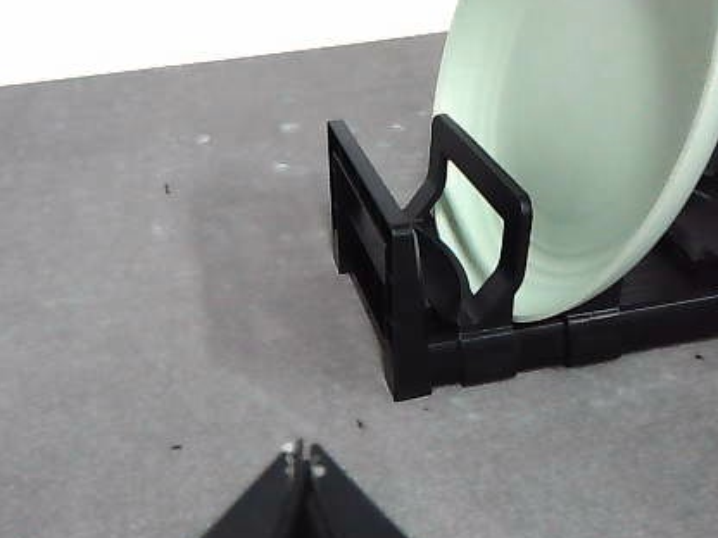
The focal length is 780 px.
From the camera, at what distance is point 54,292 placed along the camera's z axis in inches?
15.83

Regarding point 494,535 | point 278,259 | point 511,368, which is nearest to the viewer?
point 494,535

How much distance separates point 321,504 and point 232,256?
0.333 metres

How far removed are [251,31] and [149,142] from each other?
0.716ft

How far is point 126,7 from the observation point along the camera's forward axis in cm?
71.0

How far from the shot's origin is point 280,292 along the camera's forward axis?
39.5 cm

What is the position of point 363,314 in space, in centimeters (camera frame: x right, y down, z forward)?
(0.2, 2.2, 37.7)

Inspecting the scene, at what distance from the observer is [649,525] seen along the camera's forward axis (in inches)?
10.37

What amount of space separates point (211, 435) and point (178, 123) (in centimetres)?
35.6

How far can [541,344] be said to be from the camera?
328 mm

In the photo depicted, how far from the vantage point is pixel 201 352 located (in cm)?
35.4

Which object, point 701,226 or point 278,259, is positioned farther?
point 278,259

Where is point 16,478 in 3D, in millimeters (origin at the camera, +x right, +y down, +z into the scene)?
(-131, 80, 288)

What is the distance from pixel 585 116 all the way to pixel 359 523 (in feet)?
0.901

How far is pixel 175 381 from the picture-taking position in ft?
1.101

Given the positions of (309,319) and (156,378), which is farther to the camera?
(309,319)

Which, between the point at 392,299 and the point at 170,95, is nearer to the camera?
the point at 392,299

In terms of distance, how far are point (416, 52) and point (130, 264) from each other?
39.3 centimetres

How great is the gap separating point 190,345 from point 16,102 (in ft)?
1.367

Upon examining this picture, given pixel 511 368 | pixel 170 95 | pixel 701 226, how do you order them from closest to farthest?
1. pixel 511 368
2. pixel 701 226
3. pixel 170 95

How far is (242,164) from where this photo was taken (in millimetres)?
534

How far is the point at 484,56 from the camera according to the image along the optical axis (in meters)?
0.403

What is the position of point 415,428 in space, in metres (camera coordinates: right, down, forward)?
(0.022, 0.063, 0.307)
